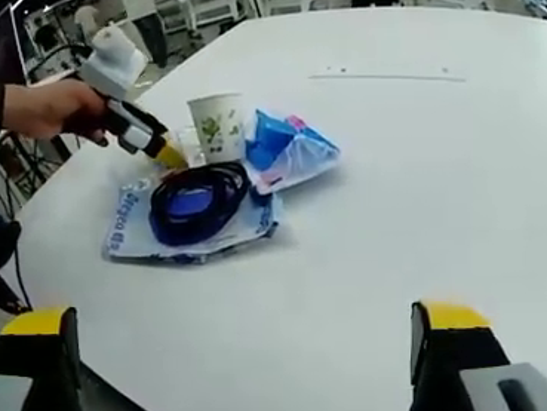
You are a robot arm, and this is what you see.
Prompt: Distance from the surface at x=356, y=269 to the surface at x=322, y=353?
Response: Around 7.8 centimetres, point to point.

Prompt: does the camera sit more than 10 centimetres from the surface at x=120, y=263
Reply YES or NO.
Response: YES.

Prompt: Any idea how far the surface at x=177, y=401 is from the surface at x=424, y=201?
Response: ~28.4 centimetres

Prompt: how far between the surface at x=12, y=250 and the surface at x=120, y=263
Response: Around 25.5 centimetres, point to point.

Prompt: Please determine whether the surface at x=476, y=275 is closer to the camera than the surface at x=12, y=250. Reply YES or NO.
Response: YES.

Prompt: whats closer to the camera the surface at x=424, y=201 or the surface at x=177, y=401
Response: the surface at x=177, y=401

